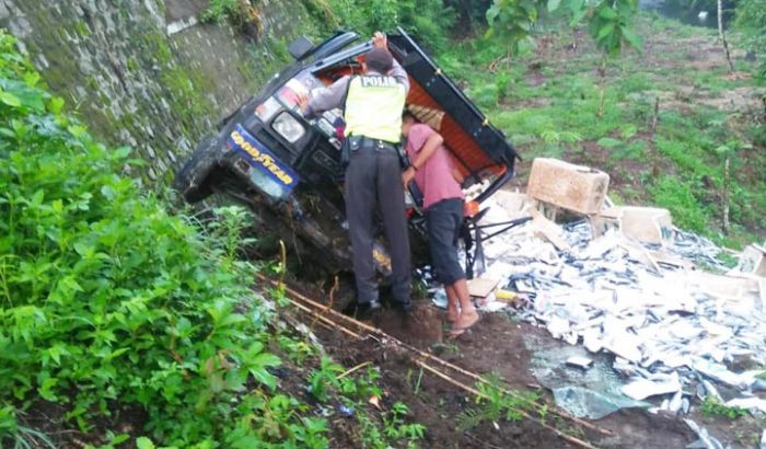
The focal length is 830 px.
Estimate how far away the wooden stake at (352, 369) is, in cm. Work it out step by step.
Edges: (336, 377), (371, 361)
Real size ≈ 22.8 cm
Size in pixels = √((371 - 336)² + (377 - 361)²) = 38 px
Distance = focal length · real size / size in pixels = 830 · 22.8 / 38 = 498.0 cm
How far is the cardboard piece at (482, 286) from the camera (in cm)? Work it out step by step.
Edges: (466, 282), (498, 282)
Real size ≈ 30.6 cm
Size in pixels = 498 - 466 = 32 px
Distance = focal length · real size / size in pixels = 830 · 30.6 / 32 = 793.7 cm
